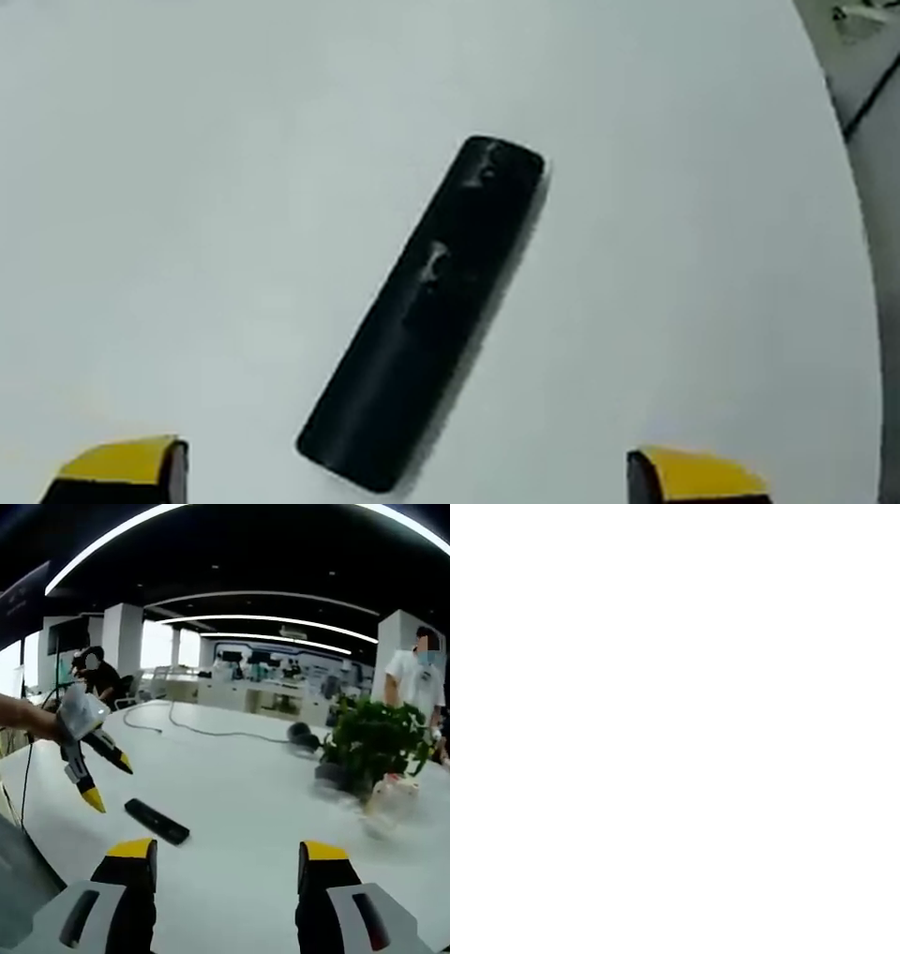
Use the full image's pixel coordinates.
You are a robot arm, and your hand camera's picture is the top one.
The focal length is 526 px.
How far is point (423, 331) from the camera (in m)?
0.18
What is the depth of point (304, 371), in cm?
18.8
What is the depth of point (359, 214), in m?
0.23
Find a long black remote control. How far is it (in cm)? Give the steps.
Pixel: (426, 309)
Opposite edges: (383, 286), (478, 335)
Size in pixels = √((478 - 383)² + (335 - 286)²) = 107 px
Actual size ≈ 3.9 cm
Depth = focal length · actual size / size in pixels = 526 · 3.9 / 107 = 19.2 cm
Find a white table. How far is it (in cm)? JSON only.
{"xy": [214, 122], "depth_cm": 26.6}
